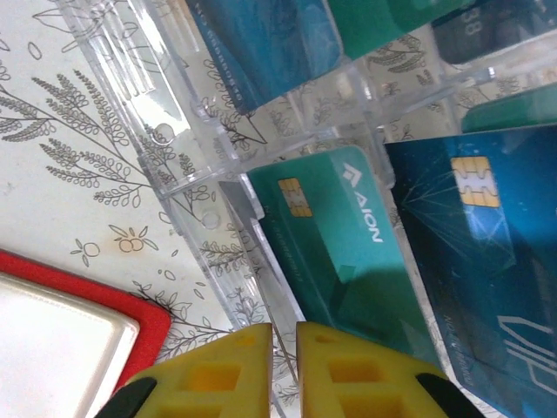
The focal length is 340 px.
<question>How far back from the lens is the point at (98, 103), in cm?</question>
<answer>Roughly 11.9 cm.</answer>
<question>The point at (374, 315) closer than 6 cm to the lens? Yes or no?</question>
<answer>No</answer>
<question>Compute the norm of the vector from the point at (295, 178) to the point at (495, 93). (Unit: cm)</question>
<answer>About 4.3 cm.</answer>
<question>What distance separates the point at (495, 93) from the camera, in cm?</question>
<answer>About 6.3 cm from the camera.</answer>
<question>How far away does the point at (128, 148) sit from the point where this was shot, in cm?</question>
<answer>Roughly 12.4 cm from the viewpoint.</answer>
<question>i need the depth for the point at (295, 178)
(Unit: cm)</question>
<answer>Roughly 8.0 cm from the viewpoint.</answer>
